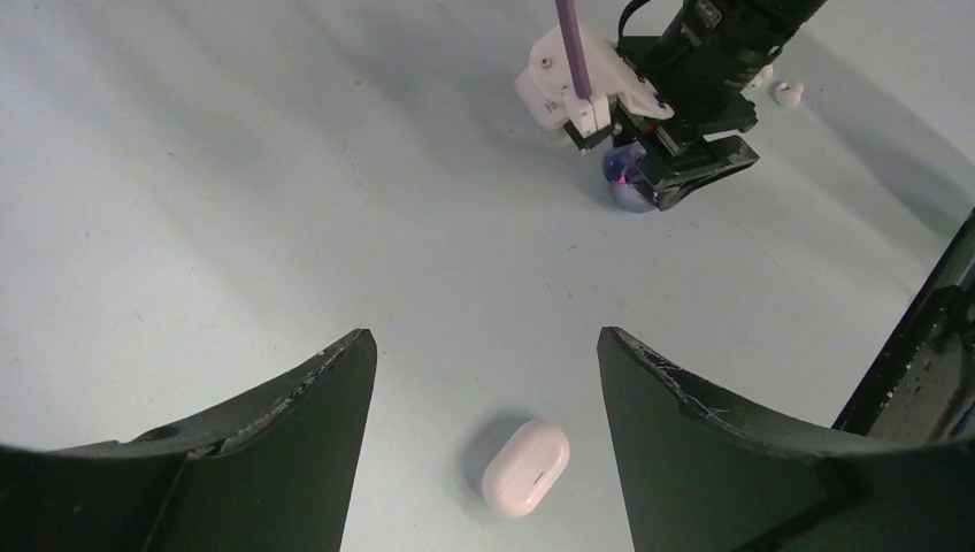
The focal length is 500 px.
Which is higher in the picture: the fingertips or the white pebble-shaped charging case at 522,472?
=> The fingertips
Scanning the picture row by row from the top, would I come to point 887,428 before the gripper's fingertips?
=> No
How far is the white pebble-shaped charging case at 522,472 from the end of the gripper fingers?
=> Approx. 19.6 centimeters
